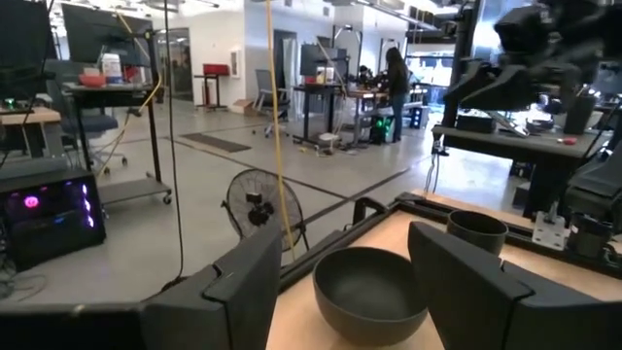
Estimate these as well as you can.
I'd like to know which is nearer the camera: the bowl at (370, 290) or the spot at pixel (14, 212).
the bowl at (370, 290)
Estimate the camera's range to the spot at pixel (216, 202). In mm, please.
roughly 2910 mm
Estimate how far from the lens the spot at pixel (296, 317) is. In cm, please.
roughly 42.9 cm
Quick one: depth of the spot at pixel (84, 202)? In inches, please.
roughly 83.8 in
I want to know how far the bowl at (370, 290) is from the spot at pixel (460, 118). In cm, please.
roughly 89.6 cm
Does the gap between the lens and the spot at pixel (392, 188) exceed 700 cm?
no
